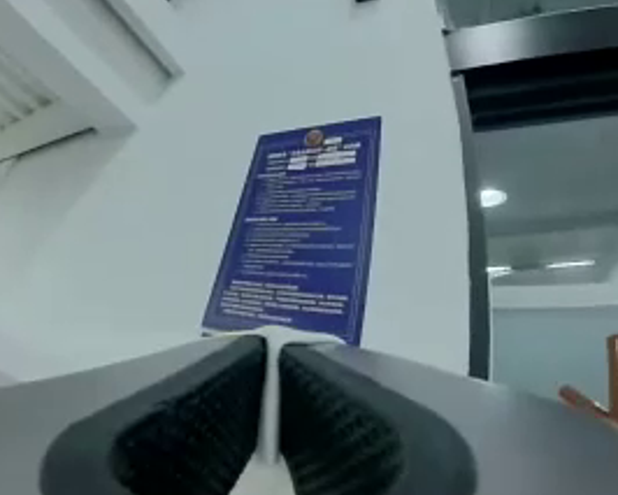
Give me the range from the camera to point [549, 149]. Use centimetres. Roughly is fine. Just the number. 92
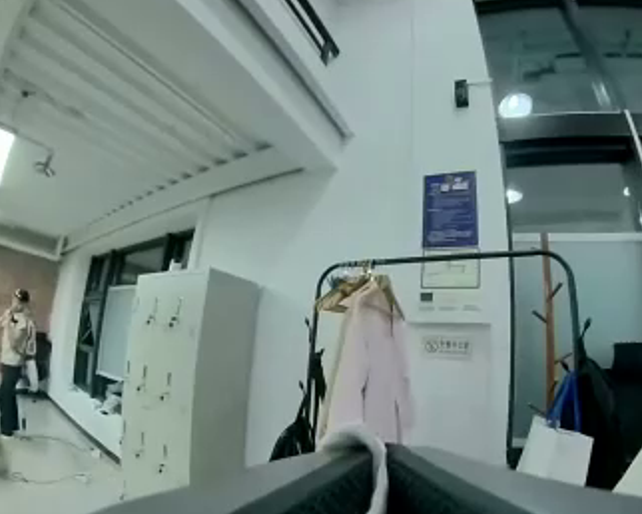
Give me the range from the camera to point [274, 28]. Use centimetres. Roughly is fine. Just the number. 142
